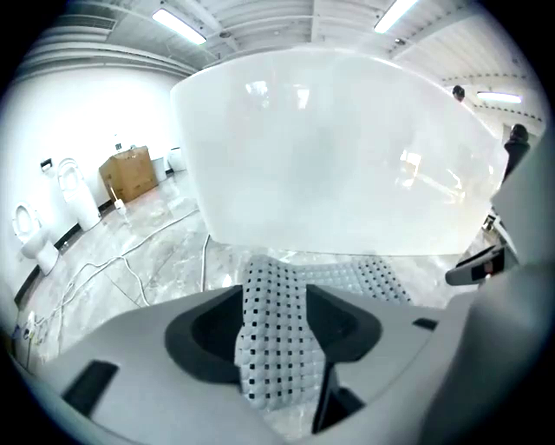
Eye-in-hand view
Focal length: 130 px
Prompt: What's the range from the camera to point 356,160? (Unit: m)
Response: approximately 0.275 m

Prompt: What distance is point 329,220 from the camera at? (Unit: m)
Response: approximately 0.381 m

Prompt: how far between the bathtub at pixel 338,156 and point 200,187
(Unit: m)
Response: approximately 0.420 m

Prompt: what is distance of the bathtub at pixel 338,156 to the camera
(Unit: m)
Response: approximately 0.281 m

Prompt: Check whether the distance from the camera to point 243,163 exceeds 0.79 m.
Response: no

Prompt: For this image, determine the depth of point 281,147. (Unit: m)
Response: approximately 0.292 m

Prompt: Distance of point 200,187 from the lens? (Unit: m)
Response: approximately 0.392 m

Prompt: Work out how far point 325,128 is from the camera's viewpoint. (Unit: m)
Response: approximately 0.251 m

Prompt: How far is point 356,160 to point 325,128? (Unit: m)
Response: approximately 0.109 m

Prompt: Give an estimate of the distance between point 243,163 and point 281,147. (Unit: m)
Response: approximately 0.110 m

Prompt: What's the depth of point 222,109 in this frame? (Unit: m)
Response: approximately 0.255 m

